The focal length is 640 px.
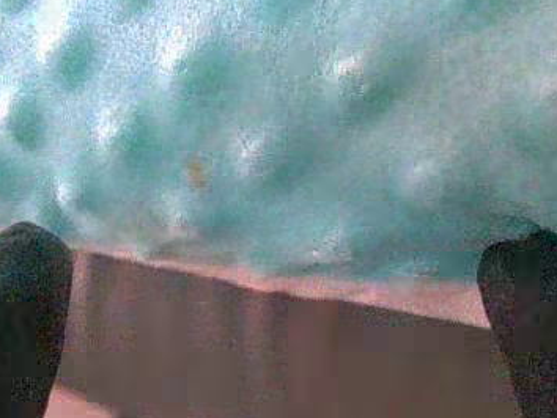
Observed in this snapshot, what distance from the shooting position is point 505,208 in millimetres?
94

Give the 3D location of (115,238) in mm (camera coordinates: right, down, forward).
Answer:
(-31, 6, 120)

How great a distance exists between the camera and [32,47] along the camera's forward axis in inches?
4.10

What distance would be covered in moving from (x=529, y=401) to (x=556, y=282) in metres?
0.018

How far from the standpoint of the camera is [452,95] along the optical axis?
0.280 feet

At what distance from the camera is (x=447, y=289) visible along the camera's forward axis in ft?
0.363

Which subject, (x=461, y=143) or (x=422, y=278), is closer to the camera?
(x=461, y=143)

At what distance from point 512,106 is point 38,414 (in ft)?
0.244

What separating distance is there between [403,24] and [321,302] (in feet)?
0.326

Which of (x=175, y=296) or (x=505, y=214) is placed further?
(x=175, y=296)

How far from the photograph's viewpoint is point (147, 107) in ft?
0.325

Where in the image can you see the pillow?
(208,38)

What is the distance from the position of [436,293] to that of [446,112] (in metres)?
0.037

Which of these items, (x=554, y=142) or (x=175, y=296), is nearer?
(x=554, y=142)

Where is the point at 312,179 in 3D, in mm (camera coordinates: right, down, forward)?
(5, -4, 98)

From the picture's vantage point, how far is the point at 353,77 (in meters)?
0.086

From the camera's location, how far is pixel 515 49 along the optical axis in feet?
0.265

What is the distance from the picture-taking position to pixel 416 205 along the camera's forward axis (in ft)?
0.314
